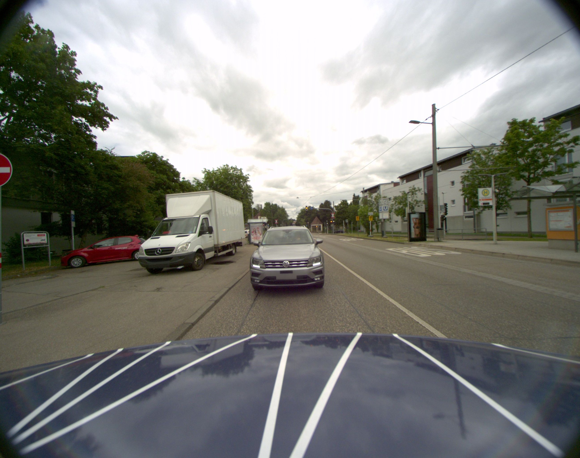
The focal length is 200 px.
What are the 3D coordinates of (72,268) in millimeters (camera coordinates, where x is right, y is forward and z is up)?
(-10981, 10233, -1851)

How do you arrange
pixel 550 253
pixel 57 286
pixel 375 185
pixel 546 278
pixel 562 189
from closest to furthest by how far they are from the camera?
pixel 546 278, pixel 57 286, pixel 562 189, pixel 550 253, pixel 375 185

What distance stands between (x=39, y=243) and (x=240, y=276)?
11.7 metres

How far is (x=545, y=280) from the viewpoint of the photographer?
225 inches

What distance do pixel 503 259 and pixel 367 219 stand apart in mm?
18034

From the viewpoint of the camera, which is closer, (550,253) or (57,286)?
(57,286)

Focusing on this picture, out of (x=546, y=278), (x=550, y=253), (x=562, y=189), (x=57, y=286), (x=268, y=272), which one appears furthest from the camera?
(x=550, y=253)

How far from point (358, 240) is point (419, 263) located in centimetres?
1565

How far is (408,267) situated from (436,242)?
9154 mm

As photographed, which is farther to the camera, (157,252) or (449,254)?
(449,254)

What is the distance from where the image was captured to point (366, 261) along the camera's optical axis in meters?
9.73

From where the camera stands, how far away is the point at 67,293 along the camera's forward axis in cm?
591

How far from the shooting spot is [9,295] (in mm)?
5903

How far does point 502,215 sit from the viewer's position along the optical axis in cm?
2396

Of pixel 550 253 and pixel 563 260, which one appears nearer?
pixel 563 260

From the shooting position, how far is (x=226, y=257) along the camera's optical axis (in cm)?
1223

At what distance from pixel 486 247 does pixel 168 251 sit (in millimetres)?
15749

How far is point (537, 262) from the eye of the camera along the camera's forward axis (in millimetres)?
7320

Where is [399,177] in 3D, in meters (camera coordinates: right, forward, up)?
(21.00, 39.29, 10.39)

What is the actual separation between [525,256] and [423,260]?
3.52 metres

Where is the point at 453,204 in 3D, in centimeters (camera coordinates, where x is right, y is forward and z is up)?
(2330, 2934, 379)

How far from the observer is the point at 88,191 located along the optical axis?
15234 mm

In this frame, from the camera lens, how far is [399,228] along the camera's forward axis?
1634 inches
